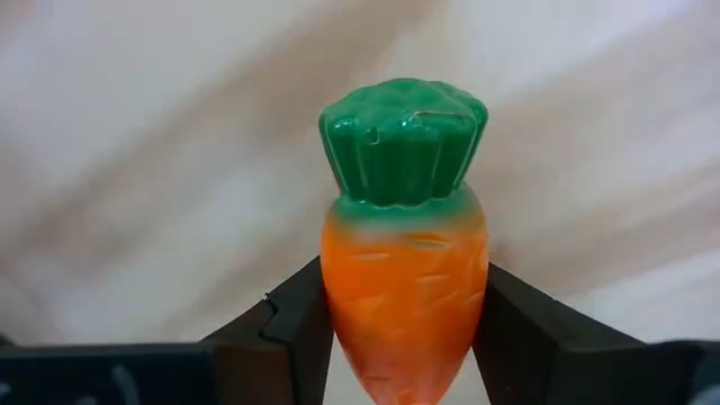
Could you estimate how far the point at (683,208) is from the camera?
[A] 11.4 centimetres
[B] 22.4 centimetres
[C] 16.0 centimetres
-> C
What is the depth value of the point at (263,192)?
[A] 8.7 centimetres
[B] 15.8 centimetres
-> B
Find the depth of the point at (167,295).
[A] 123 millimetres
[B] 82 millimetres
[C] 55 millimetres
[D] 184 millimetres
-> D
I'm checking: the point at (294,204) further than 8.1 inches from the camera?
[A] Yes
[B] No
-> B
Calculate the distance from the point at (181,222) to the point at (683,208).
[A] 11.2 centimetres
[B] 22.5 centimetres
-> B
